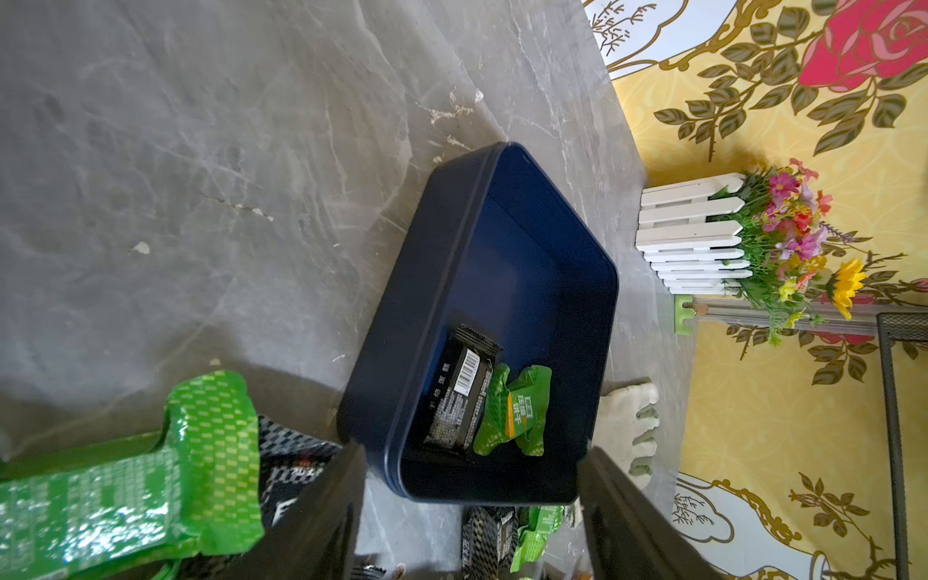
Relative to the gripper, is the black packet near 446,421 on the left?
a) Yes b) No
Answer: a
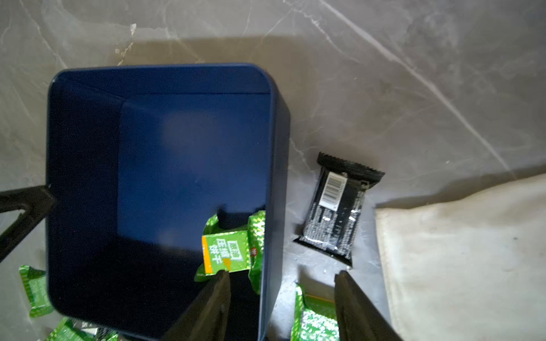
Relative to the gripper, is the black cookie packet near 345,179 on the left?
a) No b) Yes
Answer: a
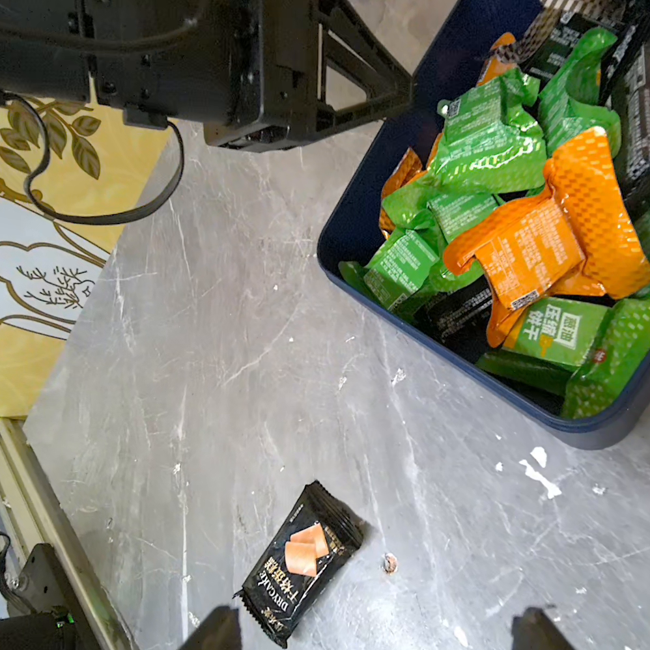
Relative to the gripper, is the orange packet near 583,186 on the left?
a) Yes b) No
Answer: b
